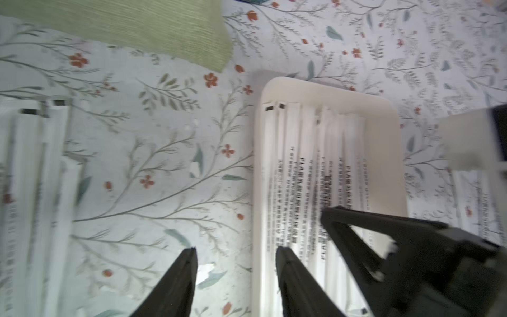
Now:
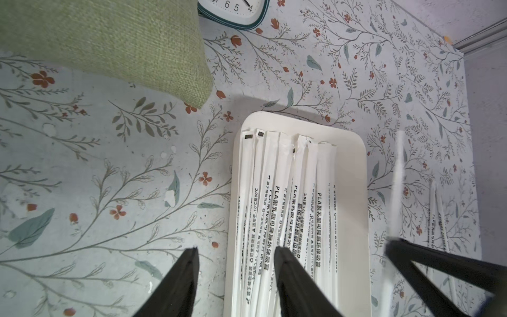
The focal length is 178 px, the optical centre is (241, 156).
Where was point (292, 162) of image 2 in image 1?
[317, 134]
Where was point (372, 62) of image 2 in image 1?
[400, 29]
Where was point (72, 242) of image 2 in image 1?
[107, 208]
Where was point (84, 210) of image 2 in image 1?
[117, 179]
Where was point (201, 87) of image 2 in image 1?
[221, 48]
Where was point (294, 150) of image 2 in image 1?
[318, 122]
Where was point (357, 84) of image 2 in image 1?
[384, 53]
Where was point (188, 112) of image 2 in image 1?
[209, 86]
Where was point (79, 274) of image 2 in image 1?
[114, 238]
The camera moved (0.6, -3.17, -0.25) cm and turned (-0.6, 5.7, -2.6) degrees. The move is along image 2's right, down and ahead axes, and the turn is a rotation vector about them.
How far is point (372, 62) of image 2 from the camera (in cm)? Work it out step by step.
Match in image 1: (400, 29)
Lens distortion: small, but non-square pixels can throw off triangulation
Depth ≈ 33.8 cm
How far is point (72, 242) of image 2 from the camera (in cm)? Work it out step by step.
Match in image 1: (107, 208)
Lens distortion: small, but non-square pixels can throw off triangulation
Depth ≈ 14.8 cm
